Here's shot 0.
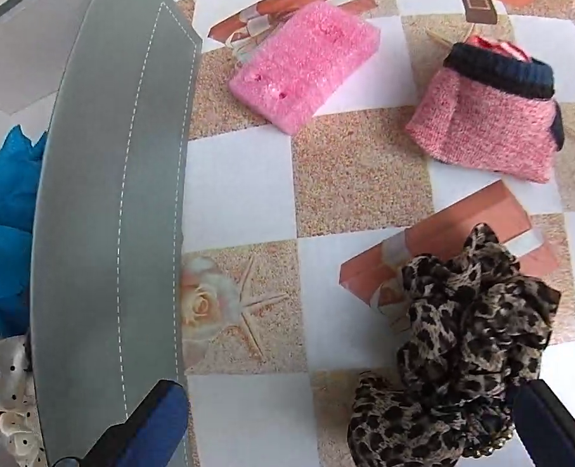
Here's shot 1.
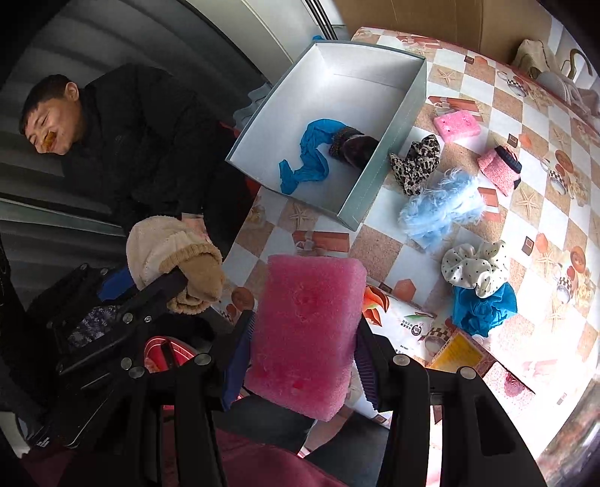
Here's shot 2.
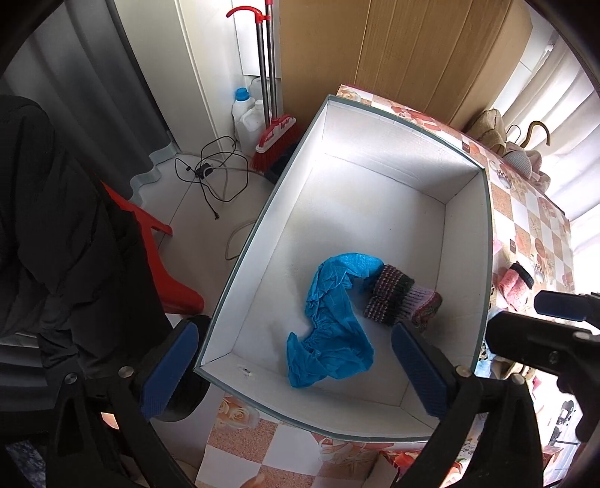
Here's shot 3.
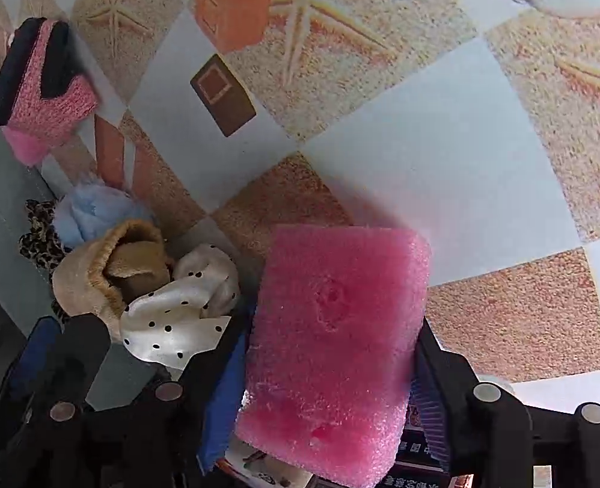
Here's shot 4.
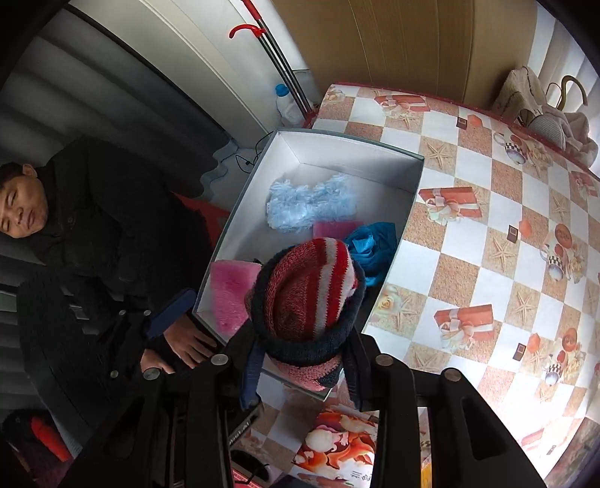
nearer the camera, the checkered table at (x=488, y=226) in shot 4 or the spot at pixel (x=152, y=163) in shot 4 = the checkered table at (x=488, y=226) in shot 4
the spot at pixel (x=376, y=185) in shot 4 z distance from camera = 32.3 cm
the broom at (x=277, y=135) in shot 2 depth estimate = 75.7 cm
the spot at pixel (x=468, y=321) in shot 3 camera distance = 12.2 cm
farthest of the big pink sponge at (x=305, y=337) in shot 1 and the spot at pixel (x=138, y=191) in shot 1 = the spot at pixel (x=138, y=191) in shot 1
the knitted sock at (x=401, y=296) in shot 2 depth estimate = 19.1 cm
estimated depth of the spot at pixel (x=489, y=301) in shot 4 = 24.1 cm
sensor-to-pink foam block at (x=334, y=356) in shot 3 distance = 9.3 cm
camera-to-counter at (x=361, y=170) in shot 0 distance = 18.5 cm
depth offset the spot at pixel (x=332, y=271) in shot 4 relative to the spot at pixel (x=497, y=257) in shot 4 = -15.8 cm
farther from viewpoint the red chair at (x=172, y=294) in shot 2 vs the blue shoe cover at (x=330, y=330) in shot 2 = the red chair
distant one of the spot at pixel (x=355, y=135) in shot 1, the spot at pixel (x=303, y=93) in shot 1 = the spot at pixel (x=303, y=93) in shot 1
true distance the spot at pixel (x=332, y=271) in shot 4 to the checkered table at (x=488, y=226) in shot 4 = 31.4 cm
